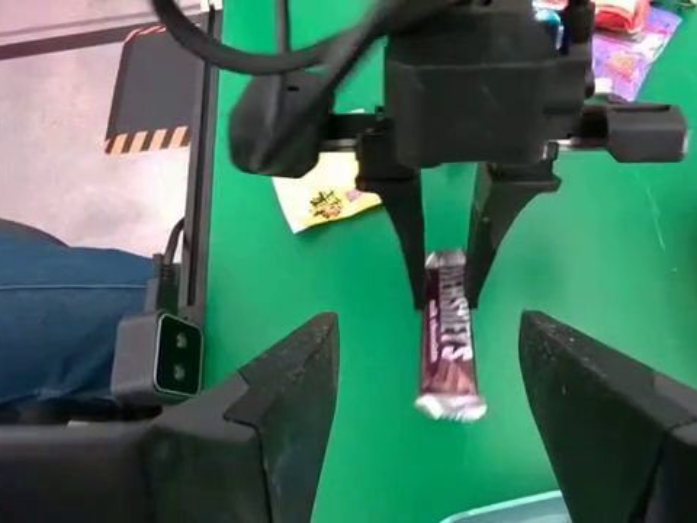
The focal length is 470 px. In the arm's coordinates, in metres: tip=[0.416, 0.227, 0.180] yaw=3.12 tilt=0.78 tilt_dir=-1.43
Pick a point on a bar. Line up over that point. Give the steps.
Bar: at (446, 349)
Going straight down, the gripper lands at: (447, 401)
Error right in the image ≈ 0.000 m
Error up in the image ≈ 0.024 m
Image right, in the arm's axes = (cos(yaw), sin(yaw)) = (cos(3.12), sin(3.12)) = (-1.000, 0.022)
Image up, in the arm's axes = (-sin(yaw), cos(yaw)) = (-0.022, -1.000)
Move = error right × image right + error up × image up = 0.000 × (-1.000, 0.022) + 0.024 × (-0.022, -1.000) = (-0.001, -0.024) m
New position = tip + move = (0.416, 0.227) + (-0.001, -0.024) = (0.415, 0.203) m
Length of the move = √((-0.001)² + (-0.024)²) = 0.024 m
Lined up already (within 0.02 m)? 0.024 ≥ 0.02, so no
